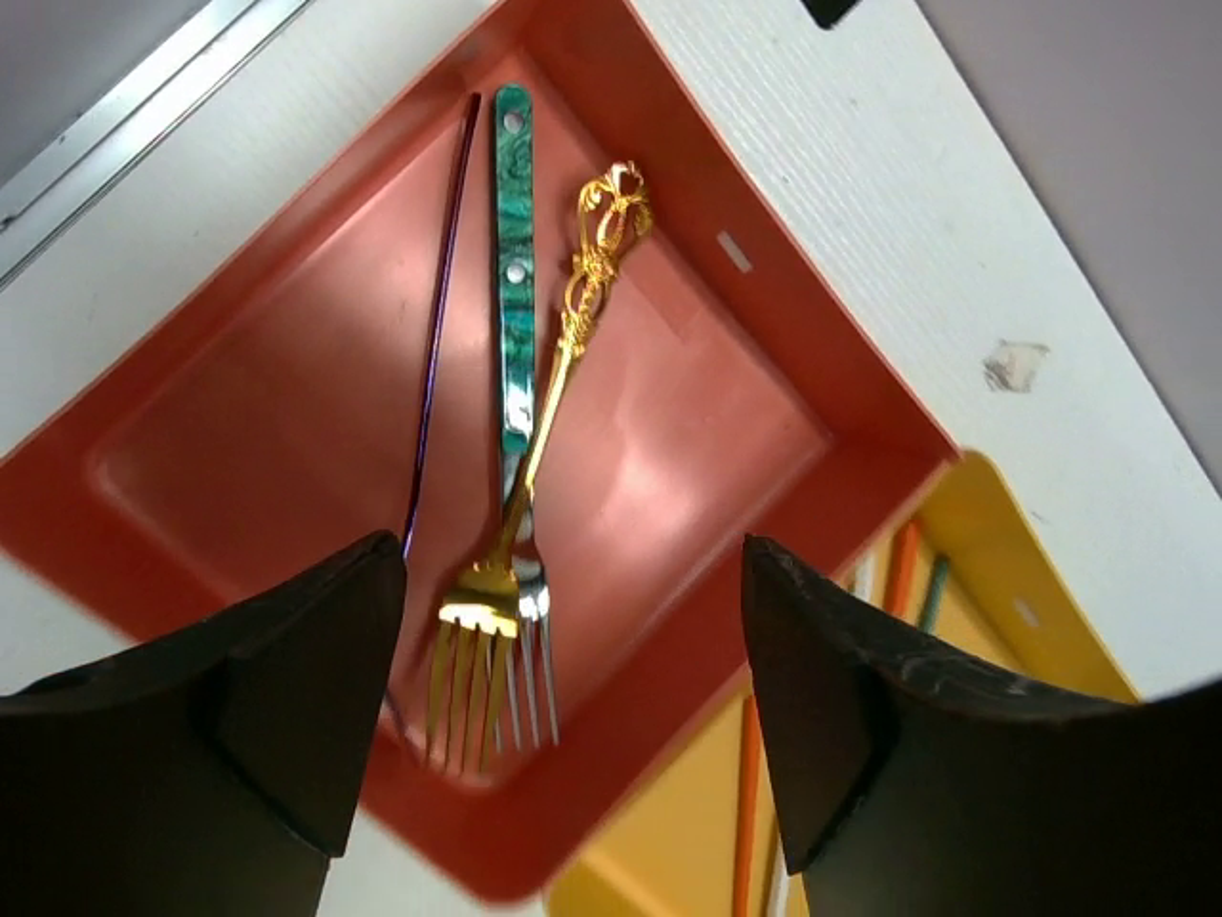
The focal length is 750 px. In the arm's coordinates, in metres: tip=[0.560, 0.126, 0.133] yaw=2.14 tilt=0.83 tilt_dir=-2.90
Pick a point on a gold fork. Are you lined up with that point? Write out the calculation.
Gold fork: at (478, 612)
Going straight down, the gripper lands at: (474, 482)
Error right in the picture ≈ -0.001 m
Error up in the picture ≈ -0.044 m
Picture right, in the arm's axes = (cos(yaw), sin(yaw)) = (cos(2.14), sin(2.14)) = (-0.539, 0.842)
Picture up, in the arm's axes = (-sin(yaw), cos(yaw)) = (-0.842, -0.539)
Move = error right × picture right + error up × picture up = -0.001 × (-0.539, 0.842) + (-0.044) × (-0.842, -0.539) = (0.038, 0.023) m
Target = tip + move = (0.560, 0.126) + (0.038, 0.023) = (0.598, 0.149) m
Distance to move = √(0.038² + 0.023²) = 0.044 m
Lined up (within 0.02 m)? 0.044 ≥ 0.02, so no
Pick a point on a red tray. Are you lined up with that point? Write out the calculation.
Red tray: at (243, 444)
Going straight down, the gripper lands at: (474, 482)
Error right in the picture ≈ -0.072 m
Error up in the picture ≈ 0.014 m
Picture right, in the arm's axes = (cos(yaw), sin(yaw)) = (cos(2.14), sin(2.14)) = (-0.539, 0.842)
Picture up, in the arm's axes = (-sin(yaw), cos(yaw)) = (-0.842, -0.539)
Move = error right × picture right + error up × picture up = -0.072 × (-0.539, 0.842) + 0.014 × (-0.842, -0.539) = (0.027, -0.068) m
Target = tip + move = (0.560, 0.126) + (0.027, -0.068) = (0.587, 0.058) m
Distance to move = √(0.027² + (-0.068)²) = 0.073 m
Lined up (within 0.02 m)? 0.073 ≥ 0.02, so no
